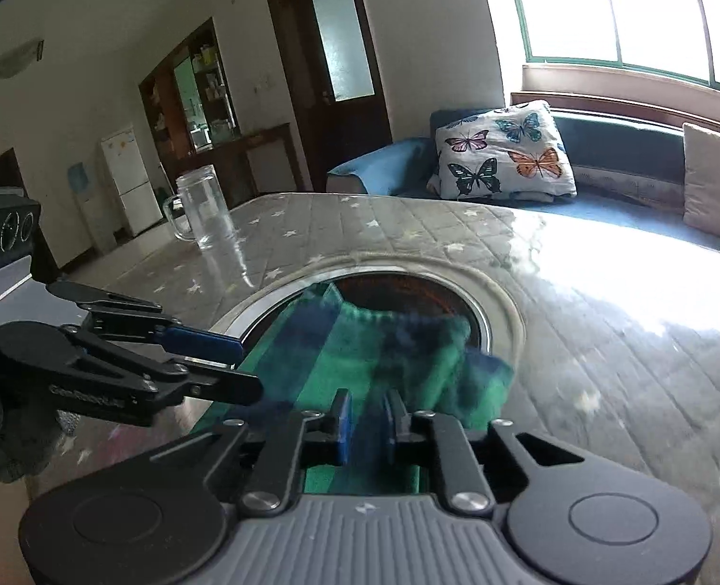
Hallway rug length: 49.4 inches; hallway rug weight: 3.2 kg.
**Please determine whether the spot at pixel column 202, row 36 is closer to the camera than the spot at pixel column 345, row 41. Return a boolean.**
false

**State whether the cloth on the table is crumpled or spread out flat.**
crumpled

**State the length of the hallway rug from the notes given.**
49.4 inches

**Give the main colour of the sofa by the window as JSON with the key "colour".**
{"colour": "blue"}

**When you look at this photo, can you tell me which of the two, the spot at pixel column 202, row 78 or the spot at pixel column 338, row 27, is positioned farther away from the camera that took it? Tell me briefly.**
It's the spot at pixel column 202, row 78.

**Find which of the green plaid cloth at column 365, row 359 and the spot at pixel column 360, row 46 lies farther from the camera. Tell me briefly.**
My answer is the spot at pixel column 360, row 46.

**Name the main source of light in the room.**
daylight from the window

